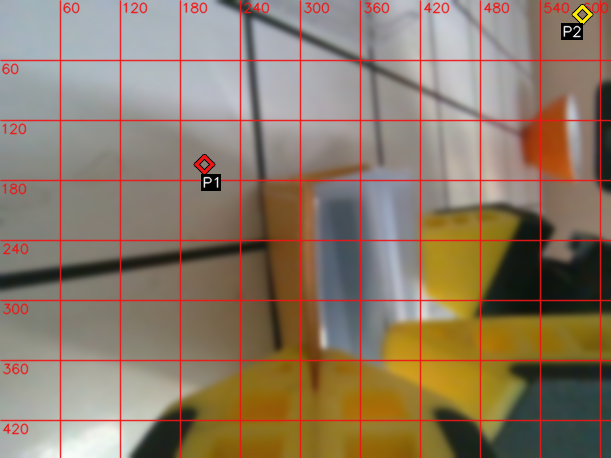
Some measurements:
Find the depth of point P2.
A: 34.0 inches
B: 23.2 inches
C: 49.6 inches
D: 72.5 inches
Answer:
B
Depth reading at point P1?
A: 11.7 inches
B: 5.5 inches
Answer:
B
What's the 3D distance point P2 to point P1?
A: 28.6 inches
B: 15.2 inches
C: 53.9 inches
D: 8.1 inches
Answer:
A
